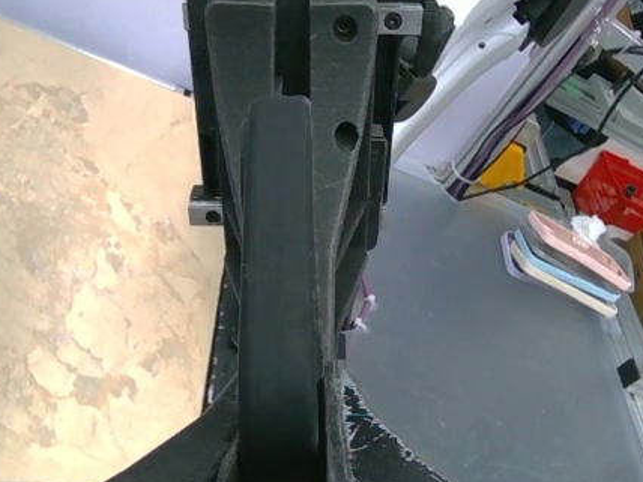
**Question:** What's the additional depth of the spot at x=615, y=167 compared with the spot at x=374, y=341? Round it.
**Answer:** about 219 centimeters

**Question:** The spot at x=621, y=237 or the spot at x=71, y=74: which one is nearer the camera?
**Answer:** the spot at x=71, y=74

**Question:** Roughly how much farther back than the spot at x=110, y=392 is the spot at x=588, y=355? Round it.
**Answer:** about 30 centimeters

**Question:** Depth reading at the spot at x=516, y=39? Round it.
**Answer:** about 52 centimeters

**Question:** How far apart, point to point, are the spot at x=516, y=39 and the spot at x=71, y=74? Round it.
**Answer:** about 46 centimeters

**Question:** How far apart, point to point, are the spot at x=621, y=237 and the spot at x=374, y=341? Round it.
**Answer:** about 247 centimeters

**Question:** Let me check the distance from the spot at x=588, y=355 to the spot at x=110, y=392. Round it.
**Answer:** about 57 centimeters

